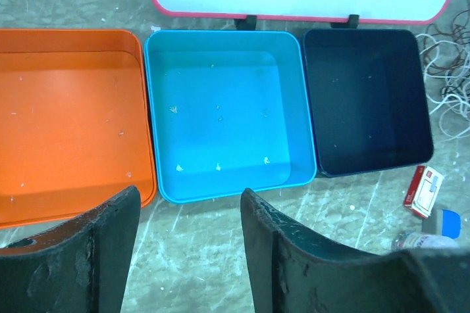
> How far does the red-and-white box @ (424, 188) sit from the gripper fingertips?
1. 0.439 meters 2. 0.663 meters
1. 0.439 meters
